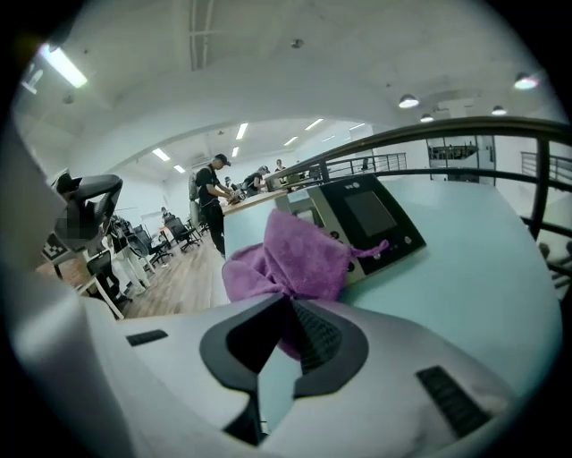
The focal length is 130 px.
How far is pixel (216,295) from me, looking through this camera in metres? Reply in plain English.
Answer: 1.32 m.
Distance of pixel (349,116) from the lens in metres? Reply in plain English.
Answer: 2.99 m.
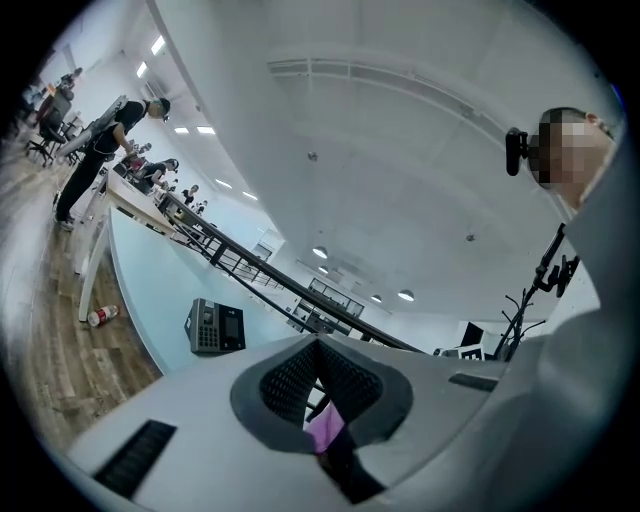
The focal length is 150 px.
How far is pixel (373,145) from me, looking through this camera in metres? Reply in plain English.
Answer: 2.18 m.
Distance of pixel (398,278) from the lens in metres? Reply in plain English.
Answer: 4.90 m.
